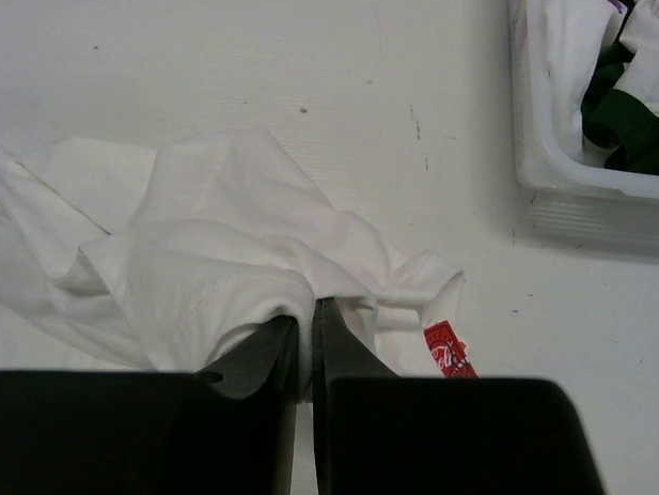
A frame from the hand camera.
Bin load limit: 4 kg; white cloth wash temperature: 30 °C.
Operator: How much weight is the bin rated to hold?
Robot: The bin is rated to hold 4 kg.
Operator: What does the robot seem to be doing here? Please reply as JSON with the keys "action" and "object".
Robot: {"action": "gripping or picking up", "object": "white cloth"}
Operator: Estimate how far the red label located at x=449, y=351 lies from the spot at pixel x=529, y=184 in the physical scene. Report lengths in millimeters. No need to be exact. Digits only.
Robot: 168
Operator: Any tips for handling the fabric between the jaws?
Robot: Grip firmly, lift slowly, avoid snagging.
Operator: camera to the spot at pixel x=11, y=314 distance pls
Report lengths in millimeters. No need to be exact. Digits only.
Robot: 330
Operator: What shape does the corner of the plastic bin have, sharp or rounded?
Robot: The corner of the bin is rounded.
